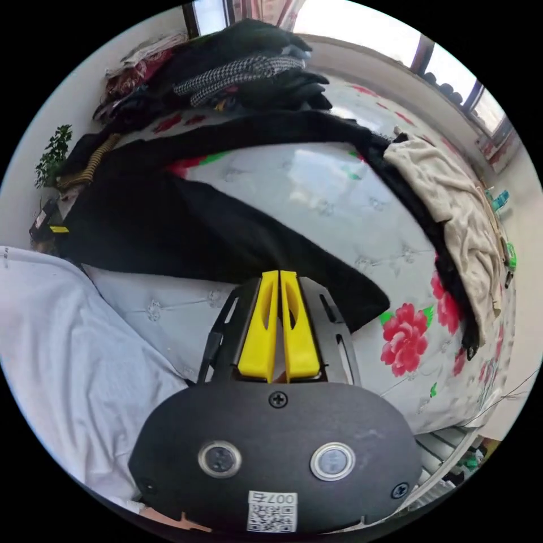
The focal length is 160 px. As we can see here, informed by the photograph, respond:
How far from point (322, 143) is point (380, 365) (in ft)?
1.904

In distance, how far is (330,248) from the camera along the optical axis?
288 mm

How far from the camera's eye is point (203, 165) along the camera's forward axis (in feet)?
1.103

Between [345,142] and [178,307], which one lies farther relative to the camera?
[345,142]

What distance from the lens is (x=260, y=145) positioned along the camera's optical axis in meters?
0.345

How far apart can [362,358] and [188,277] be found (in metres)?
0.366

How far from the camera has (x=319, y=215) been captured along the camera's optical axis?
301mm

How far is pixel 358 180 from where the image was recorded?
32.5cm

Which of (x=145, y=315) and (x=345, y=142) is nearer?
(x=145, y=315)

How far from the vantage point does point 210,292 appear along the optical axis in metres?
0.274

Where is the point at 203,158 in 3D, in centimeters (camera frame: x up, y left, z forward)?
(32.1, 18.1, 34.3)

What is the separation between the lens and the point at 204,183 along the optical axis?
313 mm

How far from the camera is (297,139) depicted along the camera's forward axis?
344 millimetres

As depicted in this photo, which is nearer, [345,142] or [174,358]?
[174,358]

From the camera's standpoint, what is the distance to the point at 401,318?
259 mm

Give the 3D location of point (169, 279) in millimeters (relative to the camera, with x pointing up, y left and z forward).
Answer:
(-7, 202, 280)

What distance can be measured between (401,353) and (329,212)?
34.3 centimetres

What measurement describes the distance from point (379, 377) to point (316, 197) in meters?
0.403

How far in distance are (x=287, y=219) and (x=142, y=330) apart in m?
0.380

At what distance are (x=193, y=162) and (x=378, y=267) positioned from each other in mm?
528

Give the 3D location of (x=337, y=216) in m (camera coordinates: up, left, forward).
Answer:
(0.124, -0.142, 0.301)
